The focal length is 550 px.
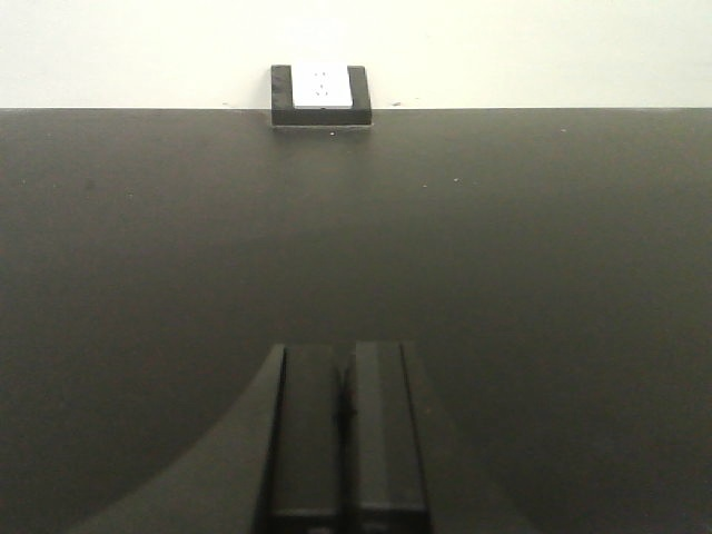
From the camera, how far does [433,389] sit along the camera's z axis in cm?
33.6

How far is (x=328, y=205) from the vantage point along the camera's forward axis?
56.2 cm

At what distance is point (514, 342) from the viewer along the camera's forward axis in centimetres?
37.8

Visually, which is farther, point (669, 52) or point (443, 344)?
point (669, 52)

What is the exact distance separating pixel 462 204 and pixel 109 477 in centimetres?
41.7

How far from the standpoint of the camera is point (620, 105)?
0.957 m

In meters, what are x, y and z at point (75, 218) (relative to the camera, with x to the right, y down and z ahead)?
(-0.248, -0.024, 0.514)

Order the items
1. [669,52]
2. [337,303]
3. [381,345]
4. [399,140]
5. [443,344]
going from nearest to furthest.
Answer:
[381,345]
[443,344]
[337,303]
[399,140]
[669,52]

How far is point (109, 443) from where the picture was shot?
0.290 meters

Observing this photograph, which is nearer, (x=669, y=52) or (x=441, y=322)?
(x=441, y=322)

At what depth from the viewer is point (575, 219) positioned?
0.554 meters

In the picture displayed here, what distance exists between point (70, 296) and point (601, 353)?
14.71 inches

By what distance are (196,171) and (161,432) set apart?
0.385 m

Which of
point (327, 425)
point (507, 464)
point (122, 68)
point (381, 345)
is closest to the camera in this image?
point (327, 425)

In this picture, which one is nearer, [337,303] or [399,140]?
[337,303]

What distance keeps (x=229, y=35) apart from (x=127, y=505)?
32.21 inches

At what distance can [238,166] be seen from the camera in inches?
25.52

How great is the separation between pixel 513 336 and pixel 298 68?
578 millimetres

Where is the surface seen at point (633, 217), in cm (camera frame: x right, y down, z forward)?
(29.5, -2.8, 56.5)

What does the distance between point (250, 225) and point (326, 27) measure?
0.430 meters

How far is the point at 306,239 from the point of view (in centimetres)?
49.6

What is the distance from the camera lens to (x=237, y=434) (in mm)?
85

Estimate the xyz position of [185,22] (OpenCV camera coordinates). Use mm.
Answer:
(-223, -313, 783)
